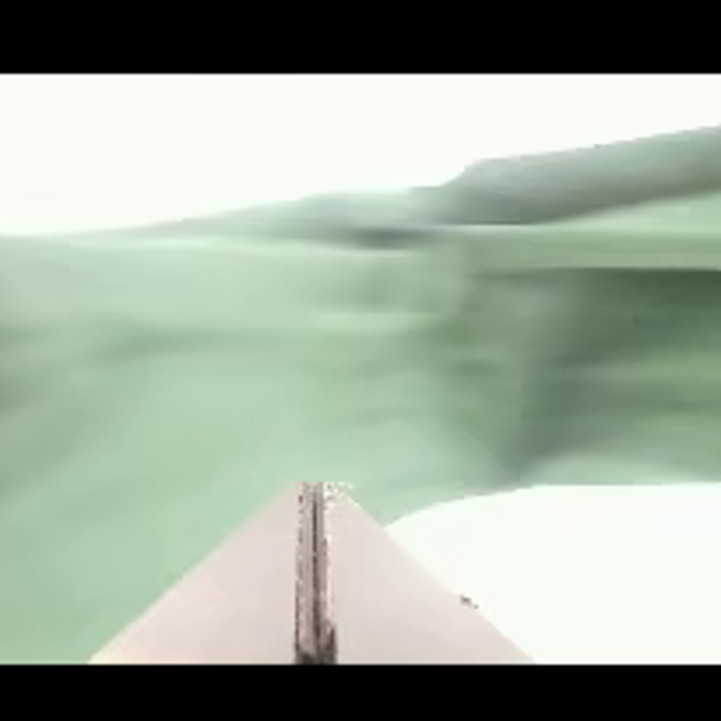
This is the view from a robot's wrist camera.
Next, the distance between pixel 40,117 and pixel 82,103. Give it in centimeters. 1.7 cm
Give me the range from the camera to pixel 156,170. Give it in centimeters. 31.1 cm
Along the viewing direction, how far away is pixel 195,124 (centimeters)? 32.2 cm
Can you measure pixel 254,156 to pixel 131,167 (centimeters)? 5.6 cm
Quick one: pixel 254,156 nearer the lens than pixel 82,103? no
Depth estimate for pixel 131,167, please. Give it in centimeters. 30.4 cm
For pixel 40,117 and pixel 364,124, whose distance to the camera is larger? pixel 364,124
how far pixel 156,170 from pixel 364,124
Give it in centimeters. 11.1 cm
